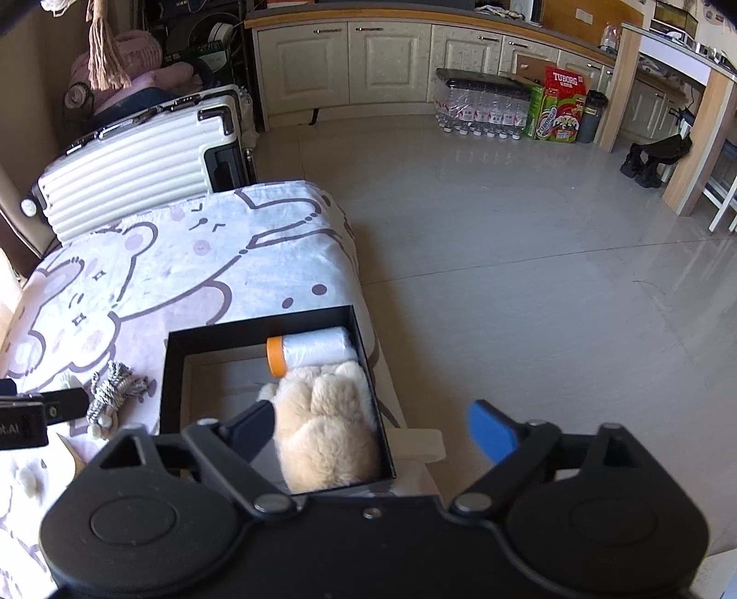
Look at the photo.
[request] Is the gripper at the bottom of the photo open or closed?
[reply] open
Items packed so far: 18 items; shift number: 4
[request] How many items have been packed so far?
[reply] 18 items
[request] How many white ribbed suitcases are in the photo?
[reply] one
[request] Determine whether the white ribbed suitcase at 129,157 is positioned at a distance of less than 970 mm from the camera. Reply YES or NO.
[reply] YES.
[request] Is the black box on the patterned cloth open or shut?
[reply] open
